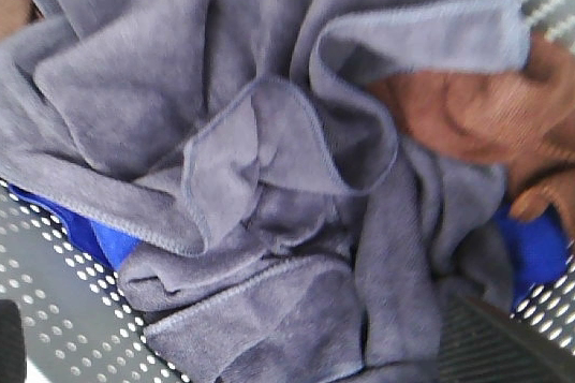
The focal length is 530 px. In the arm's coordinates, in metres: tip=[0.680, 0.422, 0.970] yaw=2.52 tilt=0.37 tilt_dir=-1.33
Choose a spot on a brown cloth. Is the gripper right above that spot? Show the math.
Brown cloth: at (514, 118)
Spot straight below the gripper: (319, 215)
Error right in the picture ≈ 0.085 m
Error up in the picture ≈ 0.053 m
Picture right, in the arm's axes = (cos(yaw), sin(yaw)) = (cos(2.52), sin(2.52)) = (-0.813, 0.582)
Picture up, in the arm's axes = (-sin(yaw), cos(yaw)) = (-0.582, -0.813)
Move = error right × picture right + error up × picture up = 0.085 × (-0.813, 0.582) + 0.053 × (-0.582, -0.813) = (-0.100, 0.006) m
New position = tip + move = (0.680, 0.422) + (-0.100, 0.006) = (0.580, 0.428) m
Length of the move = √((-0.100)² + 0.006²) = 0.100 m
Lined up (within 0.02 m)? 0.100 ≥ 0.02, so no
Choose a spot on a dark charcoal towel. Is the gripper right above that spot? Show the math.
Dark charcoal towel: at (182, 102)
Spot straight below the gripper: (319, 215)
Error right in the picture ≈ -0.077 m
Error up in the picture ≈ 0.062 m
Picture right, in the arm's axes = (cos(yaw), sin(yaw)) = (cos(2.52), sin(2.52)) = (-0.813, 0.582)
Picture up, in the arm's axes = (-sin(yaw), cos(yaw)) = (-0.582, -0.813)
Move = error right × picture right + error up × picture up = -0.077 × (-0.813, 0.582) + 0.062 × (-0.582, -0.813) = (0.027, -0.095) m
New position = tip + move = (0.680, 0.422) + (0.027, -0.095) = (0.707, 0.327) m
Length of the move = √(0.027² + (-0.095)²) = 0.099 m
Lined up (within 0.02 m)? 0.099 ≥ 0.02, so no
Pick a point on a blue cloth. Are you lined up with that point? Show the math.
Blue cloth: at (537, 241)
Spot straight below the gripper: (319, 215)
Error right in the picture ≈ 0.104 m
Error up in the picture ≈ -0.003 m
Picture right, in the arm's axes = (cos(yaw), sin(yaw)) = (cos(2.52), sin(2.52)) = (-0.813, 0.582)
Picture up, in the arm's axes = (-sin(yaw), cos(yaw)) = (-0.582, -0.813)
Move = error right × picture right + error up × picture up = 0.104 × (-0.813, 0.582) + (-0.003) × (-0.582, -0.813) = (-0.083, 0.063) m
New position = tip + move = (0.680, 0.422) + (-0.083, 0.063) = (0.597, 0.485) m
Length of the move = √((-0.083)² + 0.063²) = 0.104 m
Lined up (within 0.02 m)? 0.104 ≥ 0.02, so no
